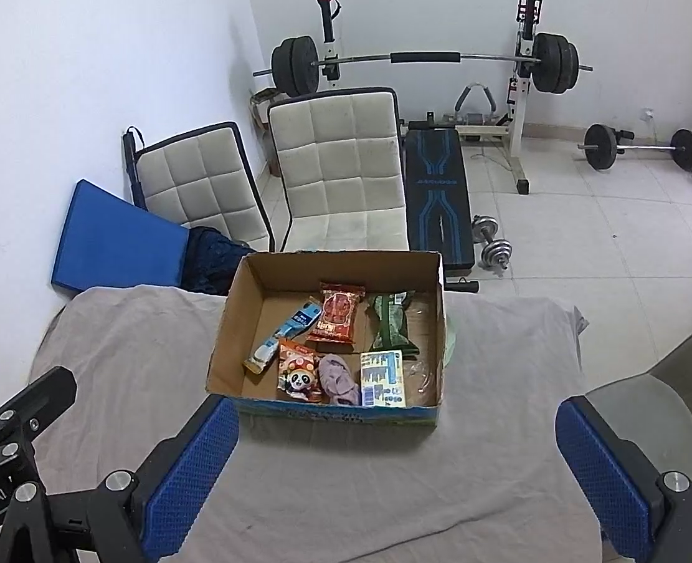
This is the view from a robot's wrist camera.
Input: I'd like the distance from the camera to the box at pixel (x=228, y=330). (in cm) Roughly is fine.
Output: Roughly 59 centimeters from the viewpoint.
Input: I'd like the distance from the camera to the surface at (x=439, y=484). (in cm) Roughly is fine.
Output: Roughly 48 centimeters from the viewpoint.
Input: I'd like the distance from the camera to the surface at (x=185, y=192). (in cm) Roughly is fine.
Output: Roughly 116 centimeters from the viewpoint.
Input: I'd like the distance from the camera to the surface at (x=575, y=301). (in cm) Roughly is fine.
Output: Roughly 140 centimeters from the viewpoint.
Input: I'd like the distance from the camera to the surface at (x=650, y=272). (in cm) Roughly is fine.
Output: Roughly 140 centimeters from the viewpoint.
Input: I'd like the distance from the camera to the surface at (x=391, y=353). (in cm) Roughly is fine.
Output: Roughly 56 centimeters from the viewpoint.
